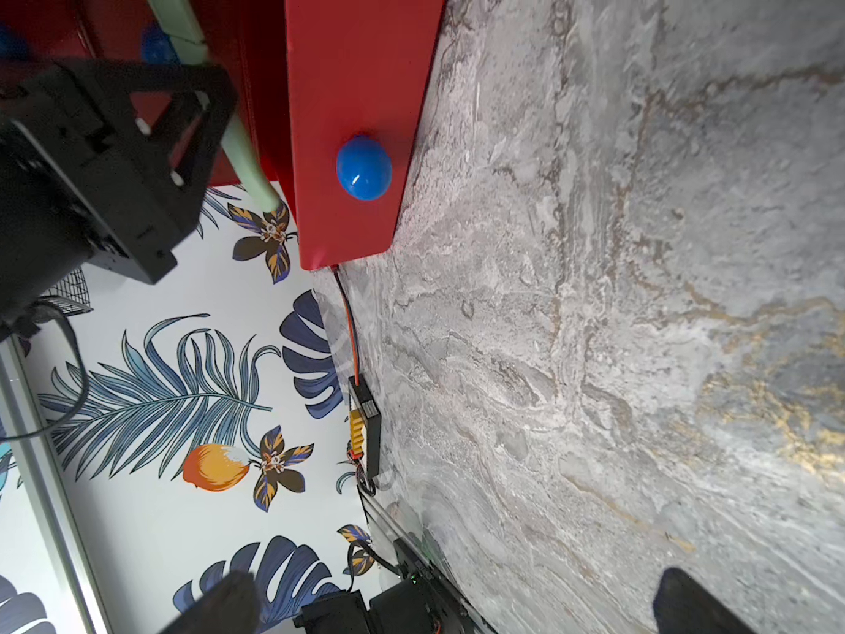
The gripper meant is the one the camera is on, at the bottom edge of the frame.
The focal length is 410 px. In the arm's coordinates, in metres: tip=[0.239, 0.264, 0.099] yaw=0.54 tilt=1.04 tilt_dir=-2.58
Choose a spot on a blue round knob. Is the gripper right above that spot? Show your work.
Blue round knob: at (364, 162)
Where the gripper would land: (701, 456)
Offset right in the image ≈ -0.160 m
Offset up in the image ≈ 0.076 m
Image right, in the arm's axes = (cos(yaw), sin(yaw)) = (cos(0.54), sin(0.54)) = (0.858, 0.514)
Image up, in the arm's axes = (-sin(yaw), cos(yaw)) = (-0.514, 0.858)
Move = offset right × image right + offset up × image up = -0.160 × (0.858, 0.514) + 0.076 × (-0.514, 0.858) = (-0.176, -0.017) m
New position = tip + move = (0.239, 0.264) + (-0.176, -0.017) = (0.063, 0.247) m
Distance to move = √((-0.176)² + (-0.017)²) = 0.177 m
Lined up (within 0.02 m)? 0.177 ≥ 0.02, so no
